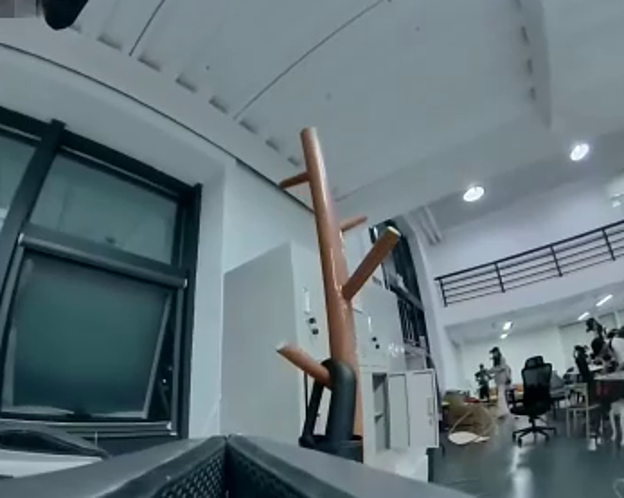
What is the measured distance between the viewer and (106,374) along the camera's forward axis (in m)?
1.00

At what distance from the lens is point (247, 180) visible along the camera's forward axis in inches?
69.54

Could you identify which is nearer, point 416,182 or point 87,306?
point 87,306

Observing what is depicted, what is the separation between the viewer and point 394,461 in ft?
4.23

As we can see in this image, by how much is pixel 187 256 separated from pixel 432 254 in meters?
7.32

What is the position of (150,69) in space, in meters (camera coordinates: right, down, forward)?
(-0.821, -1.071, 1.262)

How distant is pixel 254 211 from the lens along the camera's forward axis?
66.87 inches

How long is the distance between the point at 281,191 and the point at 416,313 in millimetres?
4747

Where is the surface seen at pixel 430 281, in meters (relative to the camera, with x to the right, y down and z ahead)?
(2.977, 0.727, 6.897)

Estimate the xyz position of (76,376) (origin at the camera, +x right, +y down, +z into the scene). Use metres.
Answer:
(-1.100, 0.587, 0.871)

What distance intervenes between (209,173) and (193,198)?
8.02 inches

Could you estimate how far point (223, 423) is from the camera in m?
0.92

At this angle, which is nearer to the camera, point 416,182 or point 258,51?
point 258,51

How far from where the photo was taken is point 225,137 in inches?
64.87

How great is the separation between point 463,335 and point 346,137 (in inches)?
259.81

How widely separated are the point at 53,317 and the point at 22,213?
1.653 ft

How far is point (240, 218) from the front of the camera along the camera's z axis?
1546 millimetres

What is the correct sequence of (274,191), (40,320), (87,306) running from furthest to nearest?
(274,191)
(87,306)
(40,320)

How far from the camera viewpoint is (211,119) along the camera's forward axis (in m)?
1.57

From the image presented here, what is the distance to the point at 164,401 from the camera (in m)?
1.10

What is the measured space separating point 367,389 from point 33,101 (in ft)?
7.36

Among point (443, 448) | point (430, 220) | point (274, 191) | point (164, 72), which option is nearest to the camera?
point (164, 72)
